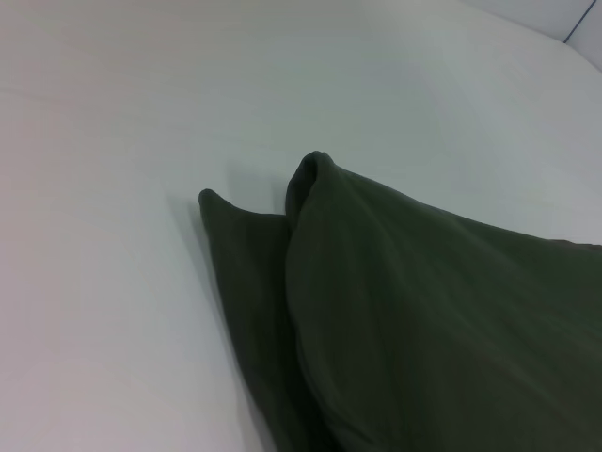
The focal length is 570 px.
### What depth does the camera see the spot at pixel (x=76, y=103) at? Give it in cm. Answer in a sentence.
The spot at pixel (x=76, y=103) sits about 34.3 centimetres away.

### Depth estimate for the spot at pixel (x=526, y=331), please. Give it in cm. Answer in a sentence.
I'd say 31.0 centimetres.

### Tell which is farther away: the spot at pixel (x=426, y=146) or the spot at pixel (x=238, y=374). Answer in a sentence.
The spot at pixel (x=426, y=146) is the more distant one.

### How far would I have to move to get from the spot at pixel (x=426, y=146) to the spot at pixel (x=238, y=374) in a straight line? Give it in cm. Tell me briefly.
Estimated: 32.6 centimetres.

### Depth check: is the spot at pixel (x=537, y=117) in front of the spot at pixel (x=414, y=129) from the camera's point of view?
No.

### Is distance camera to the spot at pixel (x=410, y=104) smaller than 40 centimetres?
No.

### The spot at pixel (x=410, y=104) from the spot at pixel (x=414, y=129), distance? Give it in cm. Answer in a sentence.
It's about 5.0 centimetres.

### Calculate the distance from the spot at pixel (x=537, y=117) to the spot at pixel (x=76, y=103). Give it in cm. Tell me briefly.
About 56.0 centimetres apart.

